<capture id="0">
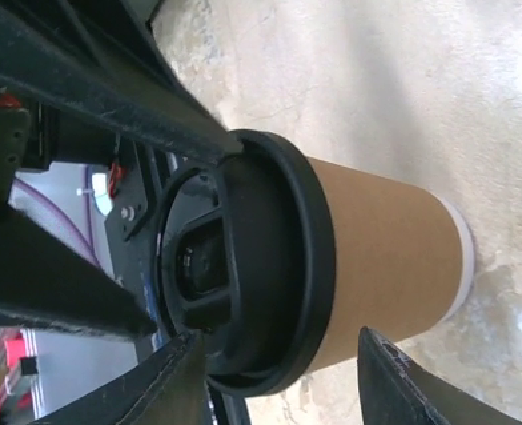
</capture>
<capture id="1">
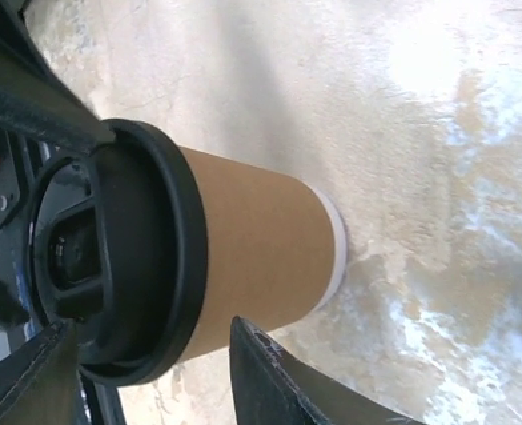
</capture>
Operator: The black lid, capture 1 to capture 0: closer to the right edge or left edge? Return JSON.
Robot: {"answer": "right edge"}
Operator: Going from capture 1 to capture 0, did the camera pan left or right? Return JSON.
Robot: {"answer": "left"}
